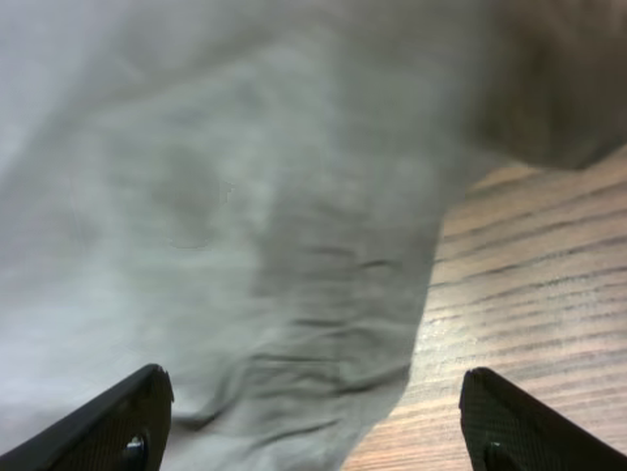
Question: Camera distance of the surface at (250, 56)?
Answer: Around 13.2 cm.

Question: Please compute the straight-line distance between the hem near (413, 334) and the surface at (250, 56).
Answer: The distance is about 11.2 cm.

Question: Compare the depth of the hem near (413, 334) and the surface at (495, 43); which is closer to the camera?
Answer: Should be the surface at (495, 43).

